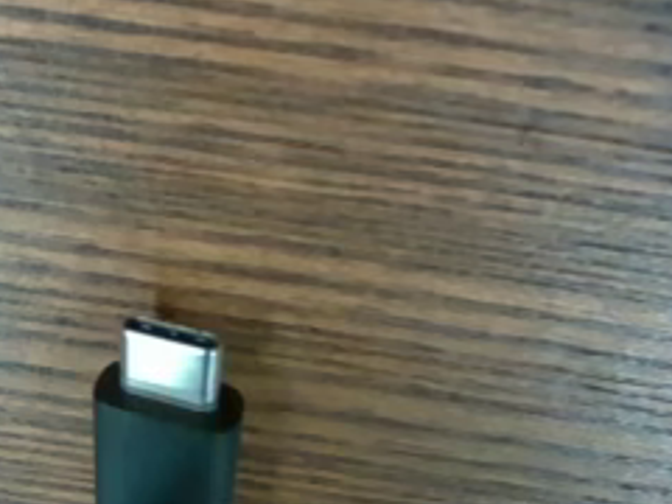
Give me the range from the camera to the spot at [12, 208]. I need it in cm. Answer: ~6.7 centimeters
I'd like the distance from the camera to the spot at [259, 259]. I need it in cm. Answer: ~7.1 centimeters
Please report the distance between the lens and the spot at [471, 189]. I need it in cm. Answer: ~6.9 centimeters
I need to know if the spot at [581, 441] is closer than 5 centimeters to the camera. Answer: No
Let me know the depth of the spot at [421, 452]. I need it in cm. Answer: ~8.3 centimeters
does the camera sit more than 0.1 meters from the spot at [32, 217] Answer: No
